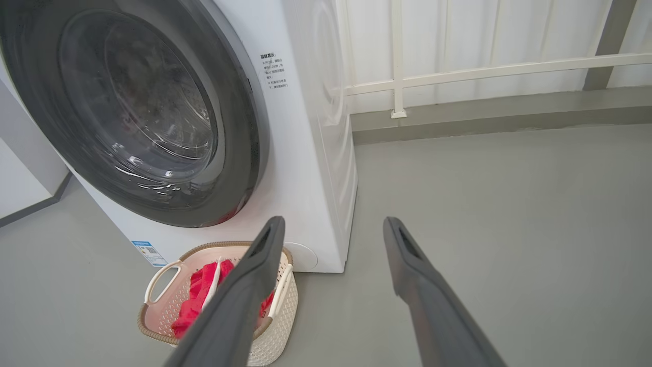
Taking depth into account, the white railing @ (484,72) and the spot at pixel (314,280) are 120.9 cm apart.
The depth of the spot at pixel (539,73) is 118.2 cm.
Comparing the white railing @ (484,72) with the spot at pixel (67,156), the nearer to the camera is the spot at pixel (67,156).
